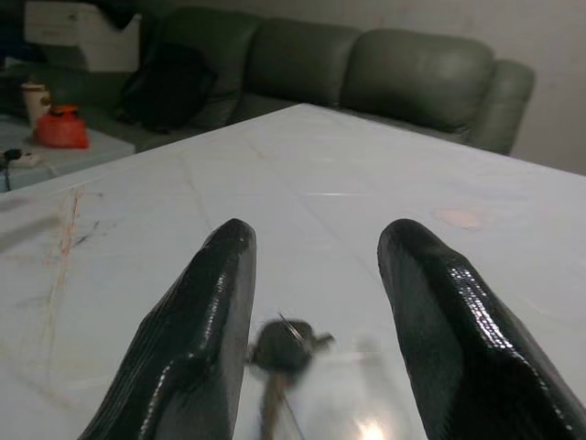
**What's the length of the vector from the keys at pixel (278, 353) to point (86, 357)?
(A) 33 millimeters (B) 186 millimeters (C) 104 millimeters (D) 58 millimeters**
(C) 104 millimeters

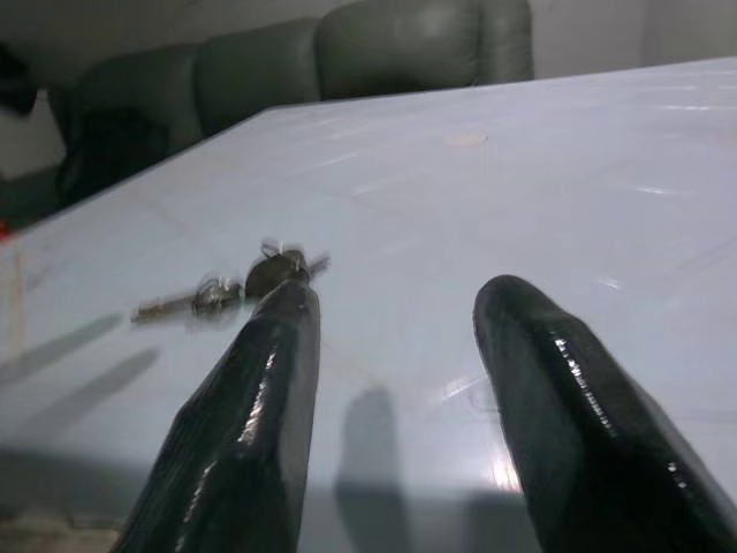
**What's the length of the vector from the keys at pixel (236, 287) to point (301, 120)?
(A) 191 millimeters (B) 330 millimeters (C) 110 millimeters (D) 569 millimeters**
(D) 569 millimeters

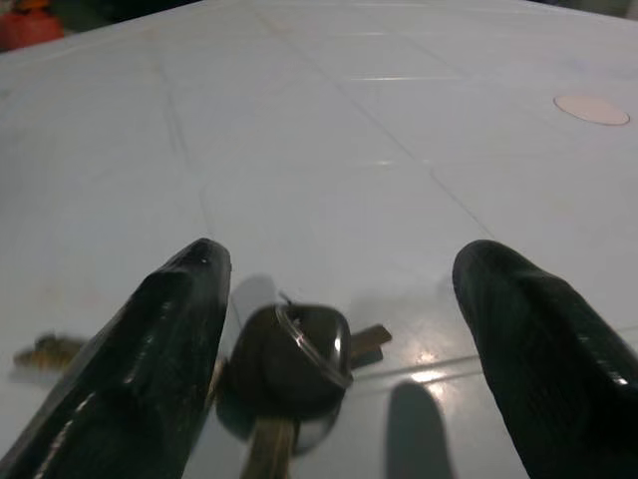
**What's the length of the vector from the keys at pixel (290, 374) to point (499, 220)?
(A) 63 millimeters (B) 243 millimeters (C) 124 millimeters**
(C) 124 millimeters

